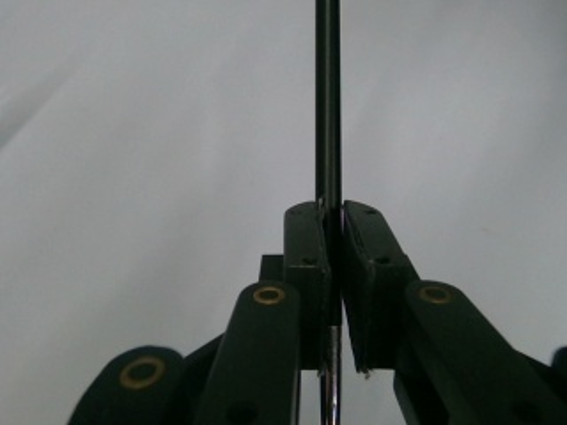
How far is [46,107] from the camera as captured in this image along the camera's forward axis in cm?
20.3

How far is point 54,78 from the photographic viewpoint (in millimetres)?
209

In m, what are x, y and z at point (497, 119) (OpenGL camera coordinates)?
(0.115, 0.050, -0.203)

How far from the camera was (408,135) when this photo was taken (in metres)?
0.20

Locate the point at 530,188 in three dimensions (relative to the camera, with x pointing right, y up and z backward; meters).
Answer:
(0.124, 0.012, -0.190)

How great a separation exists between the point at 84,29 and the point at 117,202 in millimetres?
112

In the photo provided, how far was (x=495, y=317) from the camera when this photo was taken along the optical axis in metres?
0.17

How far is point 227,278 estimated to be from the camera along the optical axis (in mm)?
173

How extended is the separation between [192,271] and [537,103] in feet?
0.67

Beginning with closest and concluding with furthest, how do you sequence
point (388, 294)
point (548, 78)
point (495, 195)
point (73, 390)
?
point (388, 294), point (73, 390), point (495, 195), point (548, 78)

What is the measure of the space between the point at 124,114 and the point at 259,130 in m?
0.07

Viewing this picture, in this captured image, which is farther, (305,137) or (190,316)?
(305,137)

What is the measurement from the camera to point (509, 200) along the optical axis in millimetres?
187

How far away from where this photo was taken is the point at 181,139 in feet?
0.65

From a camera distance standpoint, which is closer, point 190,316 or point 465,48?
point 190,316

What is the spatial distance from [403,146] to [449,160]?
0.02m

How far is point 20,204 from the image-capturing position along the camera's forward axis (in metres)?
0.18
